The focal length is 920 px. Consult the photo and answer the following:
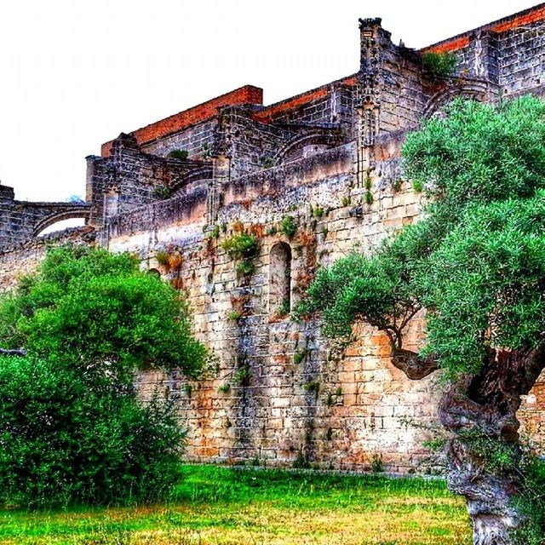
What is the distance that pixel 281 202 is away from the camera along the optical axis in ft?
65.5

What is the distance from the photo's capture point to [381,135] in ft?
59.4

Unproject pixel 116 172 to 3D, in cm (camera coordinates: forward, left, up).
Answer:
(2659, 449, 288)

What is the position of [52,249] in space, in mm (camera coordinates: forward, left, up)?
(23578, 5612, 597)

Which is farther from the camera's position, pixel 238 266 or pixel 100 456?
pixel 238 266

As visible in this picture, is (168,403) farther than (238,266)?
No

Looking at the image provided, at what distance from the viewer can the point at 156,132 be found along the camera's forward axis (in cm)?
3794

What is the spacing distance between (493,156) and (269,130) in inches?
588

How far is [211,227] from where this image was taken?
2180 centimetres

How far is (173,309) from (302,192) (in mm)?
4080

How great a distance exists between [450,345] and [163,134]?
2776cm

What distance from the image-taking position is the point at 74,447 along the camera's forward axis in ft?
42.7

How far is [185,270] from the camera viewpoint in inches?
881

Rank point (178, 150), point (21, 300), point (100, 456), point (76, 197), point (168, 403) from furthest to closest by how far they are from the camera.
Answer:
point (76, 197)
point (178, 150)
point (21, 300)
point (168, 403)
point (100, 456)

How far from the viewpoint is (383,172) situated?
17.9 meters

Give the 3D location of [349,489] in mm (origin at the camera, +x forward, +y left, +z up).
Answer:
(15156, -1263, -3552)

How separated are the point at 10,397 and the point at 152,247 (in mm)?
11009

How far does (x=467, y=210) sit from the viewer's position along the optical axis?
30.7 ft

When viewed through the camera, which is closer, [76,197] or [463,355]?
[463,355]

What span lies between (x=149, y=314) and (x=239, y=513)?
4575mm

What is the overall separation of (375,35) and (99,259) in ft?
24.9

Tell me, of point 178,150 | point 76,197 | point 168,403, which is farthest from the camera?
point 76,197

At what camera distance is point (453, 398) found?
31.5 feet
